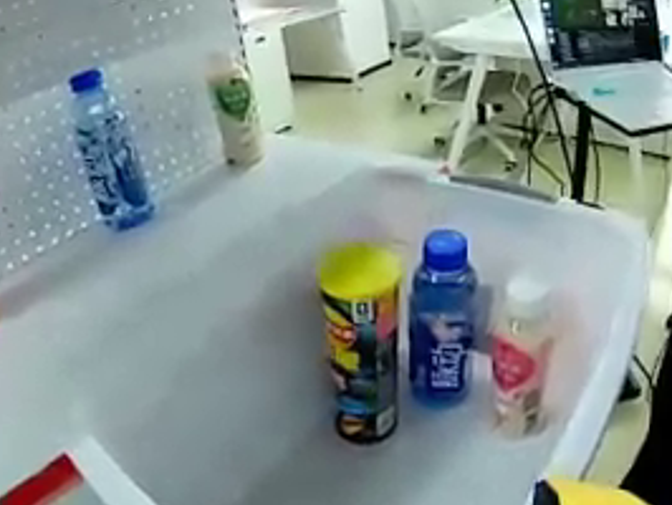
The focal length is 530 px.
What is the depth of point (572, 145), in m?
2.69
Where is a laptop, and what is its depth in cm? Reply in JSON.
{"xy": [605, 26], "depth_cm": 86.7}
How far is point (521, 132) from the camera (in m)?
2.77
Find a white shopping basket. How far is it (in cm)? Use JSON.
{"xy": [579, 253], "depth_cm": 41.1}
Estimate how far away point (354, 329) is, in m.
0.43
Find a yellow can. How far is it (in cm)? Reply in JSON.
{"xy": [362, 342], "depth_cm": 43.9}
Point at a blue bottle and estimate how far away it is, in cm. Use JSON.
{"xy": [443, 316], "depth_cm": 46.0}
